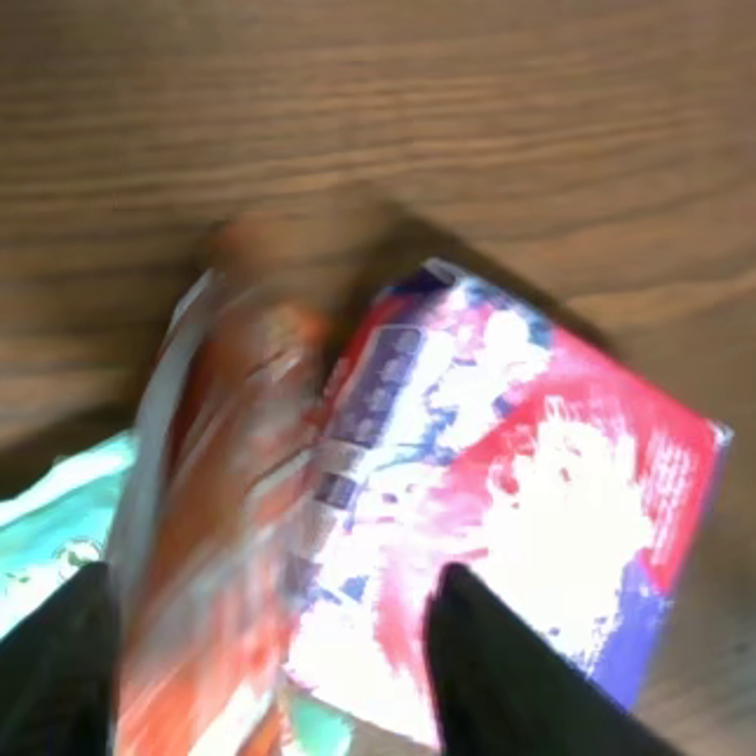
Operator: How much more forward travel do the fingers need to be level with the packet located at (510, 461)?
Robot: about 10.6 centimeters
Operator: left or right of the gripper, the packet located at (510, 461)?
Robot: right
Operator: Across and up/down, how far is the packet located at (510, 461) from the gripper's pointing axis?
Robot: right 6.8 centimeters / down 5.4 centimeters
